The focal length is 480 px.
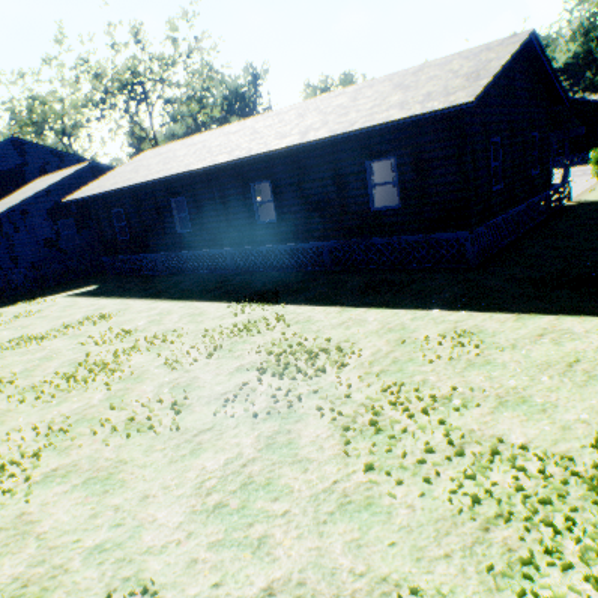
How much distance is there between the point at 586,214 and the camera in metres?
21.3

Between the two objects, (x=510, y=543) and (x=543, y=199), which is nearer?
(x=510, y=543)

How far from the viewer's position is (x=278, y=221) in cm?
1856

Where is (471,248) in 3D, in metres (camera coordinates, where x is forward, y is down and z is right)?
(14.88, -1.47, 4.97)

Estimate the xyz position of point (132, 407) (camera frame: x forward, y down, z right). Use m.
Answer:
(8.21, 1.93, -2.96)

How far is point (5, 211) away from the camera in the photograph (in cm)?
2468

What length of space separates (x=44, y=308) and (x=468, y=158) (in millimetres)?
16951

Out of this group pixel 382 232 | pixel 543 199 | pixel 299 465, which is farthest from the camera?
pixel 543 199

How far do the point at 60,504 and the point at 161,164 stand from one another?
1964 centimetres

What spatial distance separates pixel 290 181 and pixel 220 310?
607cm

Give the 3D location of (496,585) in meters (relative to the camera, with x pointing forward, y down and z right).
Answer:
(3.98, 2.28, 1.55)

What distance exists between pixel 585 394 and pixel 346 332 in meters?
4.76

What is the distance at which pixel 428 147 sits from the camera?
14669 mm

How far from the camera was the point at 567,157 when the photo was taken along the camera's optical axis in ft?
84.0

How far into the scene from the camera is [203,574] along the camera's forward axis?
4338 mm

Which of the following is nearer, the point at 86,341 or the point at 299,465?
the point at 299,465

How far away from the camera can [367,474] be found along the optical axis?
220 inches

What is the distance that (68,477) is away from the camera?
6234 millimetres

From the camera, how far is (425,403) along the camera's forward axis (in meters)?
6.92

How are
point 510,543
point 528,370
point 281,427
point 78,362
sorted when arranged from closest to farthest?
1. point 510,543
2. point 281,427
3. point 528,370
4. point 78,362

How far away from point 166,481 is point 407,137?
1249 cm

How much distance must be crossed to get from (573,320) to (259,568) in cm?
773
